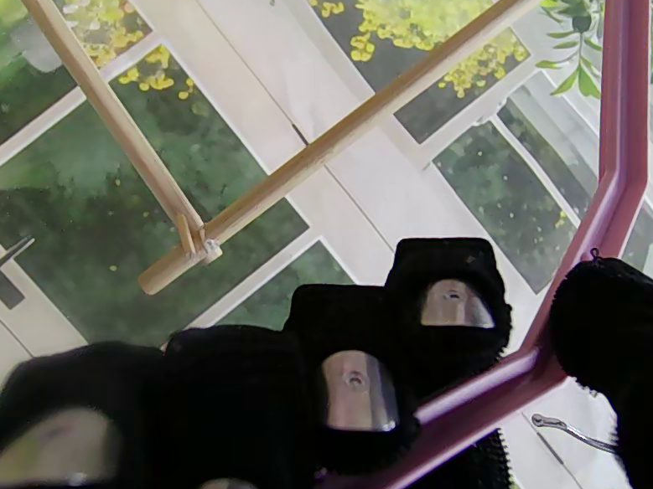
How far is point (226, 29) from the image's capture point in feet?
1.345

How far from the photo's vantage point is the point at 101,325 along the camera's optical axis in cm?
39.3

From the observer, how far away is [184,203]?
0.290 m

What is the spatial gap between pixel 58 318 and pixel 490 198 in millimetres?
404

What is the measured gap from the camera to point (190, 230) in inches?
11.12

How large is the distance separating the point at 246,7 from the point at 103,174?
19.4cm

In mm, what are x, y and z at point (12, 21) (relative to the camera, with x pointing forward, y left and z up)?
(380, 256, 183)

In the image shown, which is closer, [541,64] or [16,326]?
[16,326]

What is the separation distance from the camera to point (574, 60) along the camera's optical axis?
19.20 inches

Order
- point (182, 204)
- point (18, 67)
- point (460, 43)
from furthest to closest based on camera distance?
point (18, 67), point (182, 204), point (460, 43)

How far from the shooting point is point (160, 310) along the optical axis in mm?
398

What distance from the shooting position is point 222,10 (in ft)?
1.348

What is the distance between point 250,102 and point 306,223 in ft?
0.383

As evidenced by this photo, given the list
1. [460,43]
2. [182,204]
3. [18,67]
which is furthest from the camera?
[18,67]

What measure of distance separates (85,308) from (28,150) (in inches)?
5.48

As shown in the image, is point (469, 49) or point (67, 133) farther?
point (67, 133)

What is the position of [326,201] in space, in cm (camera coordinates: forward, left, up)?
(41.2, 0.0, 3.8)

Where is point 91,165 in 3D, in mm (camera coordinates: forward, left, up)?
(389, 197, 66)

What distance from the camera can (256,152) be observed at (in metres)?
0.405

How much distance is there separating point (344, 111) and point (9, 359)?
362 mm

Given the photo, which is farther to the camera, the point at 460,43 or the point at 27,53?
the point at 27,53

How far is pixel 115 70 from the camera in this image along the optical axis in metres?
0.393

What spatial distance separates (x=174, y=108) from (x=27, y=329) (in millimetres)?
225
